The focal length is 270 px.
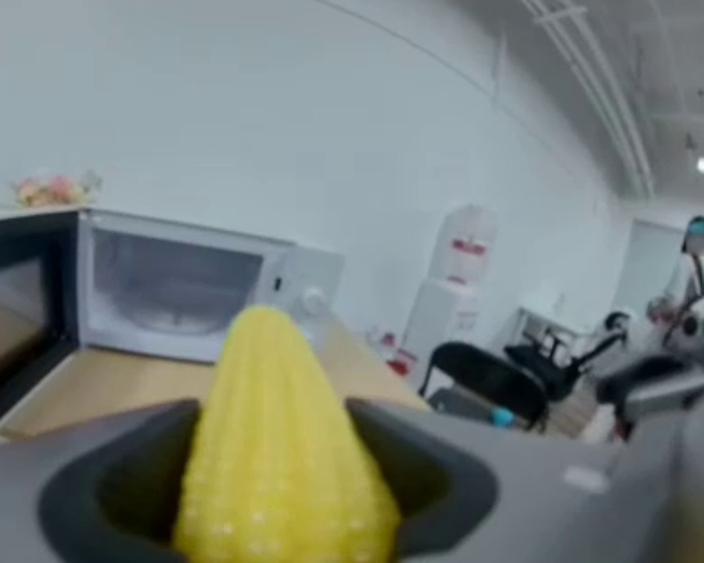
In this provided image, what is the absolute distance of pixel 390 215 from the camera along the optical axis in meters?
1.487

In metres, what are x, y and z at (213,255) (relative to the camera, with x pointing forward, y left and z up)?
(0.614, 0.340, 0.065)

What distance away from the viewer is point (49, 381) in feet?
0.718

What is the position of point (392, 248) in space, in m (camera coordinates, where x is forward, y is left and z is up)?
(1.552, -0.228, 0.184)

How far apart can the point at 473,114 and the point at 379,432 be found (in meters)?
2.073

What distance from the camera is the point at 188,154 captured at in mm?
903

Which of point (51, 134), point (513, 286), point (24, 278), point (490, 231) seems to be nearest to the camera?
point (24, 278)

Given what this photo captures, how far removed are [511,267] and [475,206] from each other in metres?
0.923

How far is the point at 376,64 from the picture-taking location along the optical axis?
47.88 inches

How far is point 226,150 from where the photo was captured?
980 millimetres

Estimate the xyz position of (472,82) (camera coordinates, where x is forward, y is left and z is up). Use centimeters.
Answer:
(157.3, -86.6, 127.1)

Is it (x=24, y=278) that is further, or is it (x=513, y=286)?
(x=513, y=286)

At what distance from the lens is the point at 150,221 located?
0.311m

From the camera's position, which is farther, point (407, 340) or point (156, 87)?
point (407, 340)

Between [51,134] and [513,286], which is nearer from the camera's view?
[51,134]

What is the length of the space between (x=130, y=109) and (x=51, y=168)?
1.406 feet

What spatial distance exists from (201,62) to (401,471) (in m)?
1.364

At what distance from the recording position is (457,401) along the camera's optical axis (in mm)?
1283

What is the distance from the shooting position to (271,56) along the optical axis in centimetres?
95.7

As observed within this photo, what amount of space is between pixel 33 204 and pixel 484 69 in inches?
96.08

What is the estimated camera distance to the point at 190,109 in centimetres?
85.3

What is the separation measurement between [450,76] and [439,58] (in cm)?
12.8

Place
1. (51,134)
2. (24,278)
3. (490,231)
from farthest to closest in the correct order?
(490,231) → (51,134) → (24,278)
